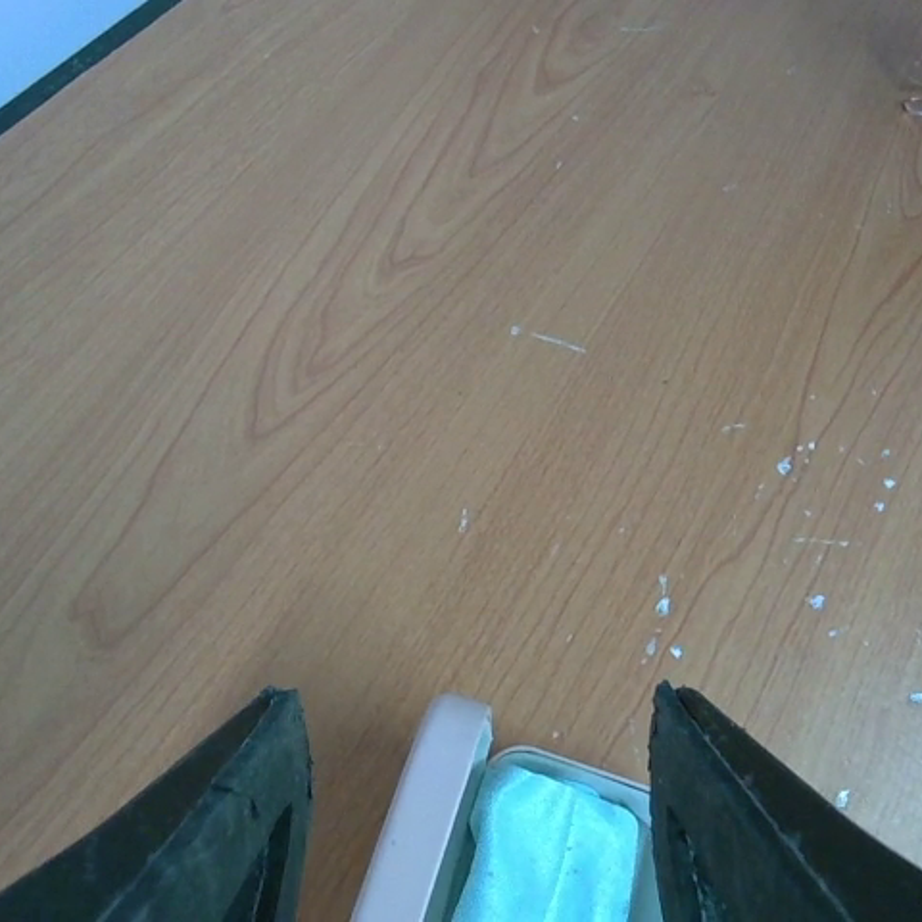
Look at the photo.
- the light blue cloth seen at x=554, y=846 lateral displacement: Right by 23 millimetres.
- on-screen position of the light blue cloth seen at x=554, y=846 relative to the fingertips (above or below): Below.
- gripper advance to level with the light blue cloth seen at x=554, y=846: 82 millimetres.
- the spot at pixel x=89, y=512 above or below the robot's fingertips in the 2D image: Above.
